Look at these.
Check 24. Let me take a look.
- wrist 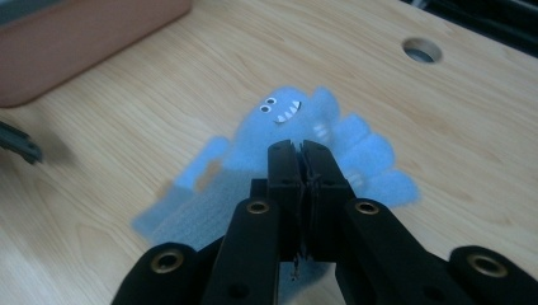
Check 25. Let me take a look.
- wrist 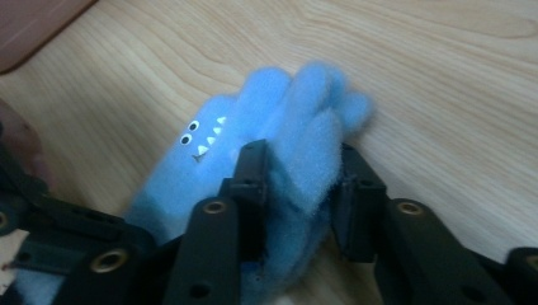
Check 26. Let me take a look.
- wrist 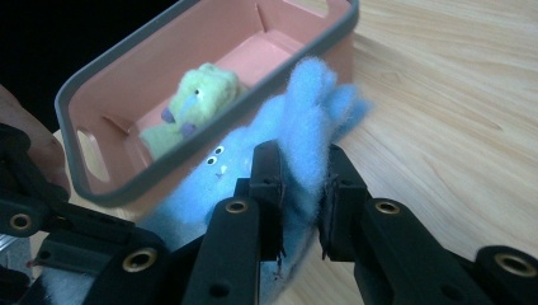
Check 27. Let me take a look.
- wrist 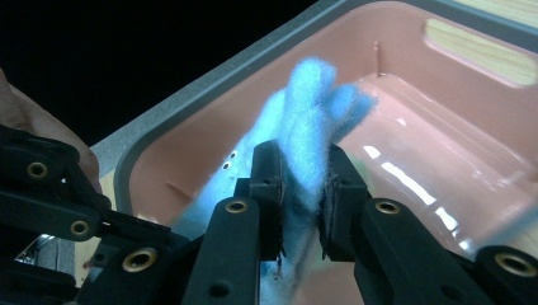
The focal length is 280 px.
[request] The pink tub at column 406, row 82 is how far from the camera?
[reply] ~0.260 m
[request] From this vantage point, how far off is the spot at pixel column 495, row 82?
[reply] ~0.181 m
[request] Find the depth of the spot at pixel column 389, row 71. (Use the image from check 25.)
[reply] ~0.124 m
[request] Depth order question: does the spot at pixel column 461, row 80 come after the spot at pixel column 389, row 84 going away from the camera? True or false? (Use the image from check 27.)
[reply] False
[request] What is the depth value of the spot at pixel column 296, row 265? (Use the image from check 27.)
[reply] ~0.089 m
